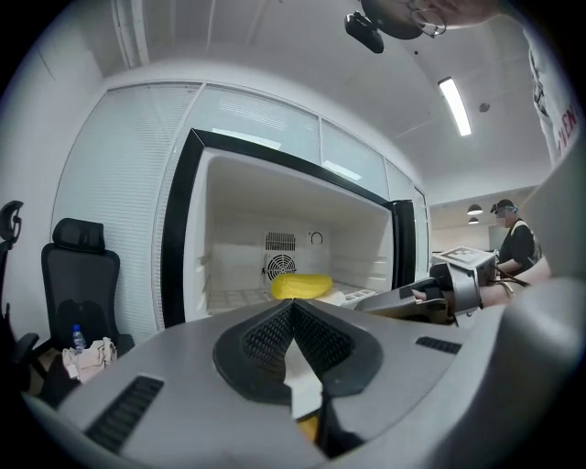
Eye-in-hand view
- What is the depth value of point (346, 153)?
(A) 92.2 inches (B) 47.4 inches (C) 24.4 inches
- (B) 47.4 inches
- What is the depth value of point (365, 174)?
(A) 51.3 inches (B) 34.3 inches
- (A) 51.3 inches
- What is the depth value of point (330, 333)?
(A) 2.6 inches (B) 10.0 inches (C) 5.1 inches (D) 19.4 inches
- (A) 2.6 inches
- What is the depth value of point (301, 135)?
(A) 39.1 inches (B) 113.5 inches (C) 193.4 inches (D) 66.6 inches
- (A) 39.1 inches
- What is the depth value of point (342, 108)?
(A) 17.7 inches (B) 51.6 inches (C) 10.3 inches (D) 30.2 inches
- (B) 51.6 inches
